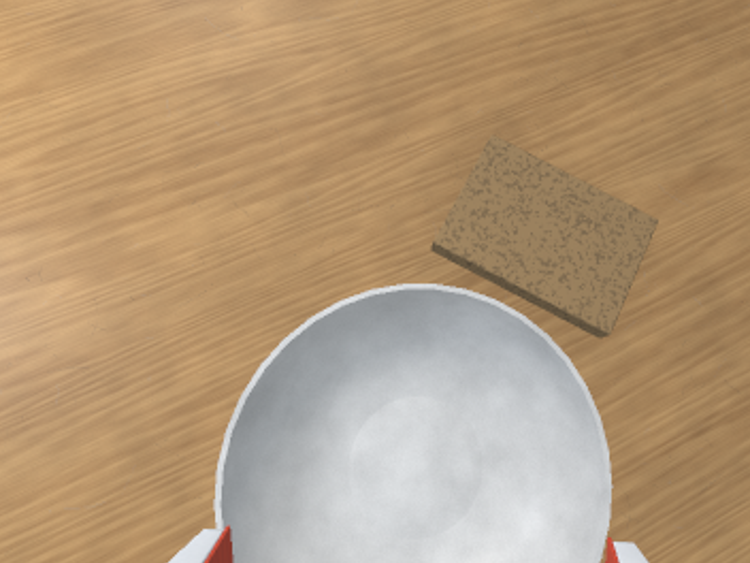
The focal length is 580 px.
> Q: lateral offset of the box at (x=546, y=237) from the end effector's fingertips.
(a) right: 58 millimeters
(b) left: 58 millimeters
a
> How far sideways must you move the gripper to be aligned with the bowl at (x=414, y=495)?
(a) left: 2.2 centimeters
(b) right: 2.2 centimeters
a
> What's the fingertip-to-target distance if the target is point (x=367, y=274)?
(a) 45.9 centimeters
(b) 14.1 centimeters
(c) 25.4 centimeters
c
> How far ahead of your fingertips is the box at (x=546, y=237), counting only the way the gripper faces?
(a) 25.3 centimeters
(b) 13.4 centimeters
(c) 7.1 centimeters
a
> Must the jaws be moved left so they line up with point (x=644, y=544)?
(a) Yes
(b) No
b
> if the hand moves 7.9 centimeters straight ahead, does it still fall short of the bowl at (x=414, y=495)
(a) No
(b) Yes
b
